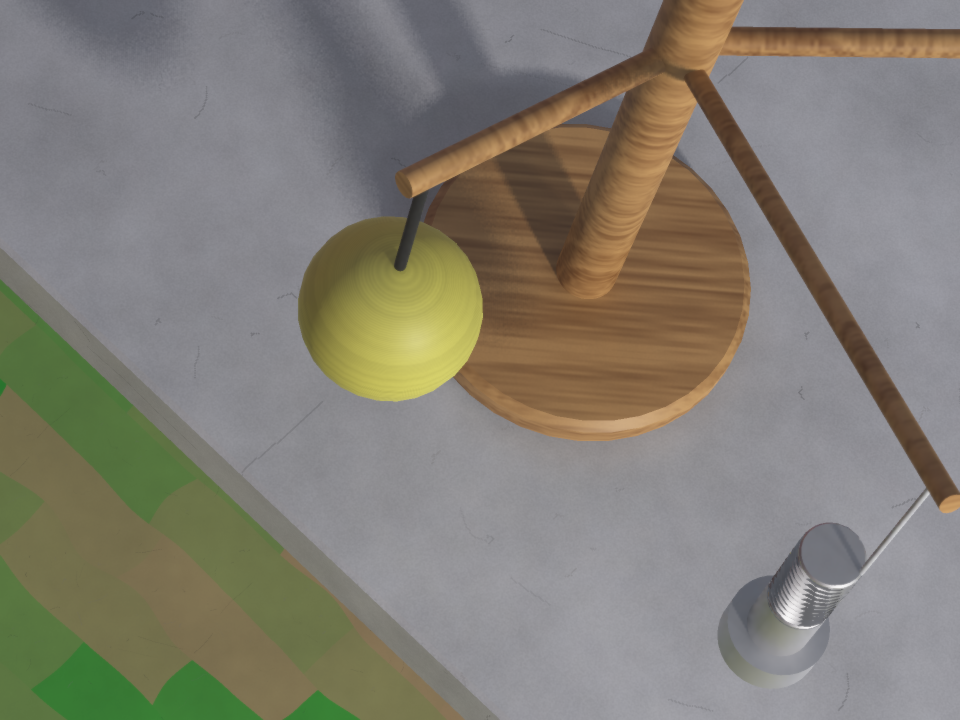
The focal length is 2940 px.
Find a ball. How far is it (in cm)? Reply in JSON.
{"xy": [389, 310], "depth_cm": 87.4}
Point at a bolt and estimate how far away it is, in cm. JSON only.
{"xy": [791, 609], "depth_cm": 83.4}
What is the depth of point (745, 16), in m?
1.072
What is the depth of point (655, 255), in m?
1.012
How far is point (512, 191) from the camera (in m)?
1.014
